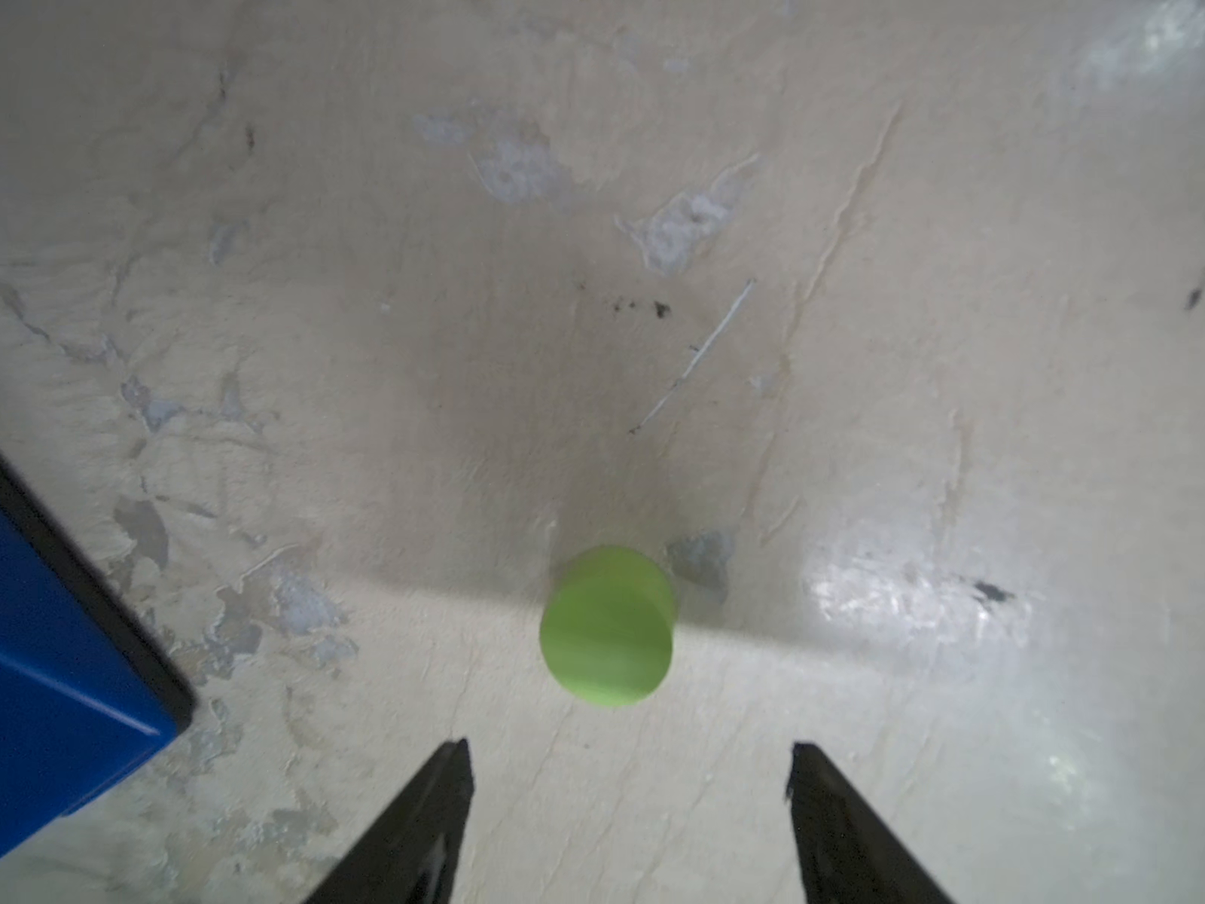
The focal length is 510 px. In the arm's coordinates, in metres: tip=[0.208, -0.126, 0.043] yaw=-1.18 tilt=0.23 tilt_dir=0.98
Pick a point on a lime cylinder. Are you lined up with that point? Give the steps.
Lime cylinder: at (605, 635)
Spot straight below the gripper: (635, 661)
Error right in the picture ≈ -0.007 m
Error up in the picture ≈ 0.005 m
Picture right, in the arm's axes = (cos(yaw), sin(yaw)) = (cos(-1.18), sin(-1.18)) = (0.381, -0.925)
Picture up, in the arm's axes = (-sin(yaw), cos(yaw)) = (0.925, 0.381)
Move = error right · picture right + error up · picture up = -0.007 · (0.381, -0.925) + 0.005 · (0.925, 0.381) = (0.002, 0.008) m
New position = tip + move = (0.208, -0.126) + (0.002, 0.008) = (0.210, -0.118) m
Length of the move = √(0.002² + 0.008²) = 0.008 m
Lined up (within 0.02 m)? 0.008 < 0.02, so yes
